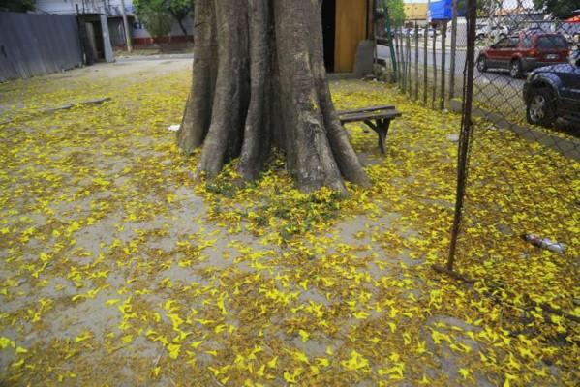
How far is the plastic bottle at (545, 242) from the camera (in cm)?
373.6
